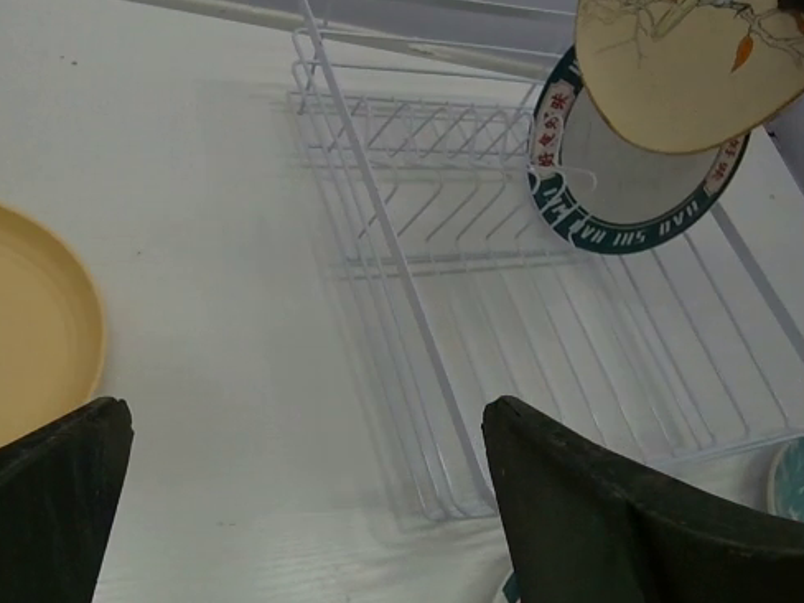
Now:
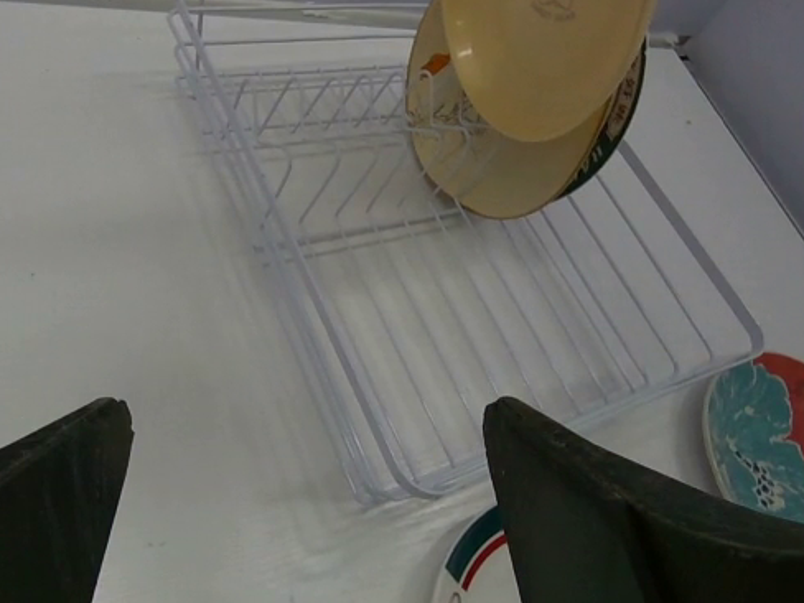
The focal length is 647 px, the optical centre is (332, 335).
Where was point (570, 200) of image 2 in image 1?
[654, 254]
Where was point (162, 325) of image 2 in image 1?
[256, 321]
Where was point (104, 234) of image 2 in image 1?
[212, 230]
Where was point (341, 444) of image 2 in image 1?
[413, 458]
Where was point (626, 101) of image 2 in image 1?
[728, 160]
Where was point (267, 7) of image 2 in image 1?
[379, 36]
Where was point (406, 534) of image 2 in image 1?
[466, 555]
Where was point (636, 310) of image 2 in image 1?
[709, 370]
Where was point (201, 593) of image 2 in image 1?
[269, 581]
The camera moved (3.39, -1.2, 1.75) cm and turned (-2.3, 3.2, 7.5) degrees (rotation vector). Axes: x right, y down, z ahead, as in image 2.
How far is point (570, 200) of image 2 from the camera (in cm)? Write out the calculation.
Same point in image 1: (654, 254)
Lens distortion: small
With the camera's turn undone = (654, 254) rotated by (2.3, -3.2, -7.5) degrees = (598, 192)
Parallax in x = 598 − 570 = 28 px
Pixels from centre = 598 − 332 = 266 px
Depth = (focal length × move right − pixels from centre × move ahead) / parallax = (647 × 3.39 − 266 × 1.75) / 28 = (2193.33 − 465.5) / 28 = 1727.83 / 28 = 61.7 cm
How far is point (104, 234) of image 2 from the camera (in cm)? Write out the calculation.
Same point in image 1: (212, 230)
Lens distortion: small
With the camera's turn undone = (212, 230) rotated by (2.3, -3.2, -7.5) degrees = (159, 221)
Parallax in x = 159 − 104 = 55 px
Pixels from centre = 159 − 332 = -173 px
Depth = (focal length × move right − pixels from centre × move ahead) / parallax = (647 × 3.39 − (-173) × 1.75) / 55 = (2193.33 − (-302.75)) / 55 = 2496.08 / 55 = 45.4 cm
